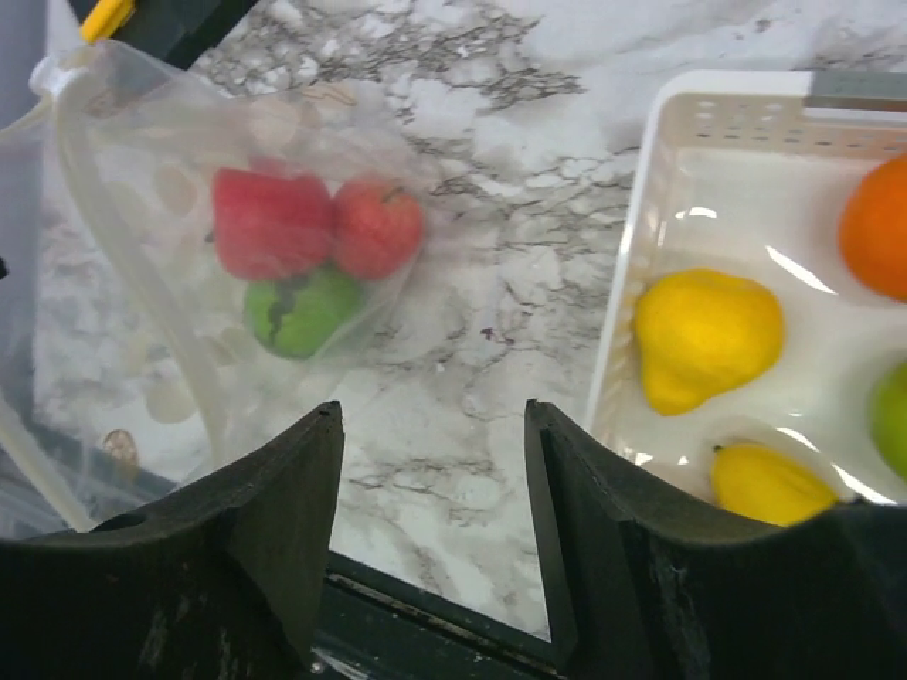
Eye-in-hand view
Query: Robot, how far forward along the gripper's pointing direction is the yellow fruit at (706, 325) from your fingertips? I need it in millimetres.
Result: 104 mm
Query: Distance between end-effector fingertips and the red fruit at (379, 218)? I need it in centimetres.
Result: 23 cm
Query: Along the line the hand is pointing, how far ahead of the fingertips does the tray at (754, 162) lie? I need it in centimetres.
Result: 20 cm
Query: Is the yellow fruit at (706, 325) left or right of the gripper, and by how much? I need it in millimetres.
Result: 131 mm to the right
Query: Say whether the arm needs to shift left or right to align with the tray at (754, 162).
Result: right
